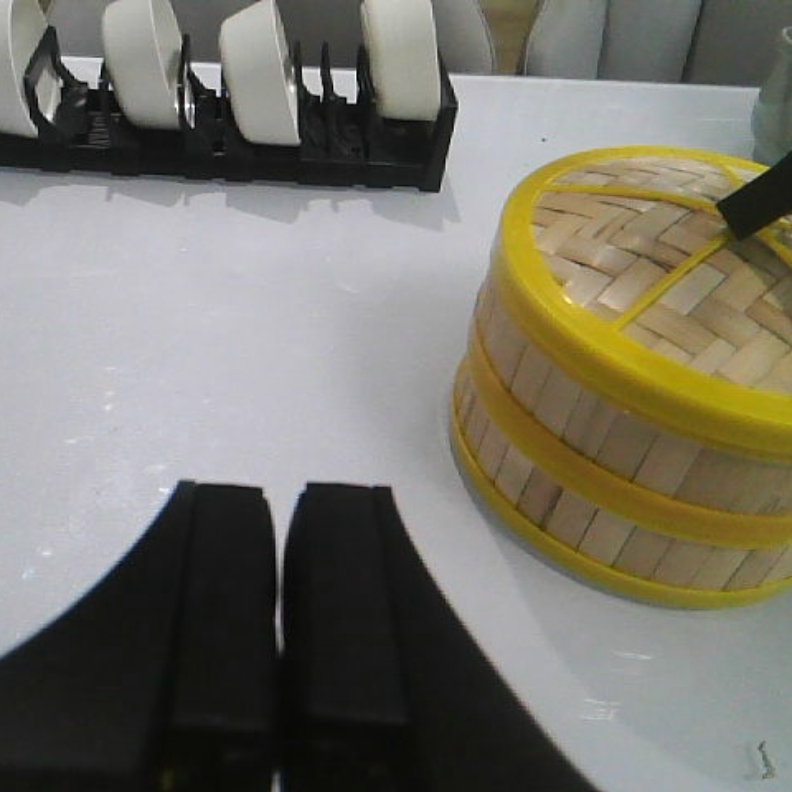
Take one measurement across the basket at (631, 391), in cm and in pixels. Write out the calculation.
True size ≈ 24.2 cm
Edges: (630, 149), (630, 594)
Size in pixels = 594 - 149 = 445 px
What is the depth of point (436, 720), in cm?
7.1
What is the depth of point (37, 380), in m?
0.504
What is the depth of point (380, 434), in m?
0.488
